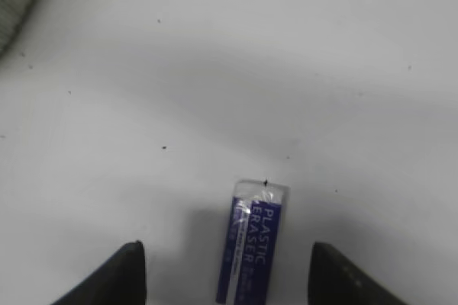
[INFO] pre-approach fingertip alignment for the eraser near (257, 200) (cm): 1.3 right, 0.8 up
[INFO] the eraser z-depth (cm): 15.5
